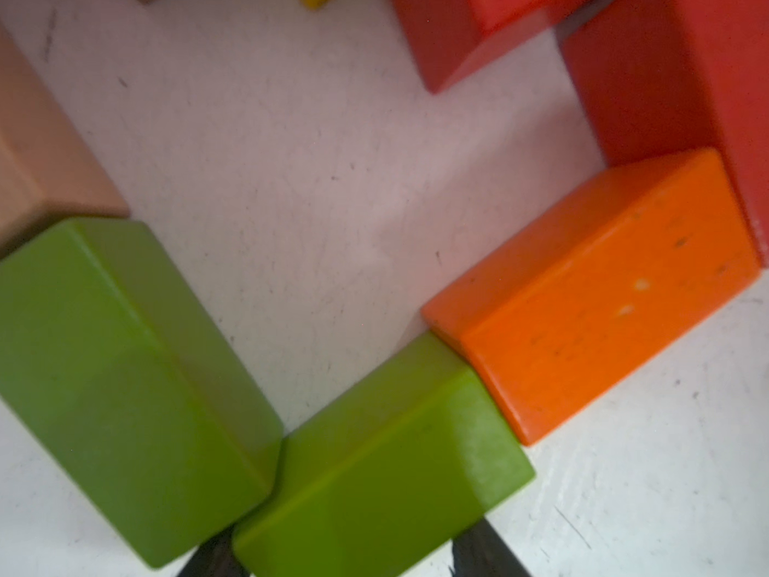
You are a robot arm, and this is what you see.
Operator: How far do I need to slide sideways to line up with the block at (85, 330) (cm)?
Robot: Left 4.6 cm.
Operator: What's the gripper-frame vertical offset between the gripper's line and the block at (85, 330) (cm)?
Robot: Up 5.6 cm.
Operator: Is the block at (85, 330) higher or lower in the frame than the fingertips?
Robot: Higher.
